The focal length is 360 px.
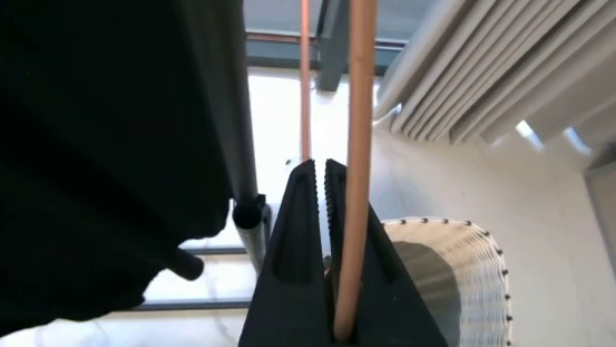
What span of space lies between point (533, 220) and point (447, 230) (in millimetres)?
786

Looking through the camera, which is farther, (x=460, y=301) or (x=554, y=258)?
(x=554, y=258)

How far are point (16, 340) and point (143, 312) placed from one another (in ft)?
1.114

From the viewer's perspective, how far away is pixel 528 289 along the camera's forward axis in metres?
1.204

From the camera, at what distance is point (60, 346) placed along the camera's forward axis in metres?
0.920

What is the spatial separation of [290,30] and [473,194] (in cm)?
84.8

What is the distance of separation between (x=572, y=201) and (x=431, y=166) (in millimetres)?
523

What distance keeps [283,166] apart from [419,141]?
0.547 m

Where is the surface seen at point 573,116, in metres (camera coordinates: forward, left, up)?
(1.185, -0.847, 0.181)

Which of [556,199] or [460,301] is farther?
[556,199]

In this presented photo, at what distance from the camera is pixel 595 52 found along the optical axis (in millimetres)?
921

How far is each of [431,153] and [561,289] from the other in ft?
2.005

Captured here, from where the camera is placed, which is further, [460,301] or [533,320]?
[533,320]

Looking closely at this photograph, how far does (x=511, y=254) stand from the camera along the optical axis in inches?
48.29

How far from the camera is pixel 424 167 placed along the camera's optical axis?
1312 millimetres

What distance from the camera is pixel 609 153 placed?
4.339 feet

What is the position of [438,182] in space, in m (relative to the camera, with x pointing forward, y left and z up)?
(1.296, -0.460, -0.031)

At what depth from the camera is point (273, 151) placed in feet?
3.722

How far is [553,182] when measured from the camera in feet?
4.481

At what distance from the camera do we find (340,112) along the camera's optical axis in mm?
1289

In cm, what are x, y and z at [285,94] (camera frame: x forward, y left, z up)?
(119.3, 7.4, 26.3)
